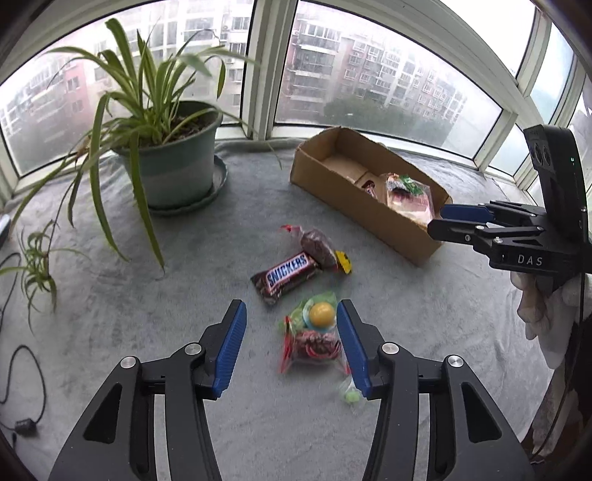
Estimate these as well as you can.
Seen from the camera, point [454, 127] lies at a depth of 55.3 cm.
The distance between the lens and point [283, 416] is 16.9 cm.
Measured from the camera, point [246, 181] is 34.8 cm away.
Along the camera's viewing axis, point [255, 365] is 19.6 cm out.
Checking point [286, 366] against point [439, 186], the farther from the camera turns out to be point [439, 186].
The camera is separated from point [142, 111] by 17.6 cm.
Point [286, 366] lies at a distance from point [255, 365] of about 3.0 cm.
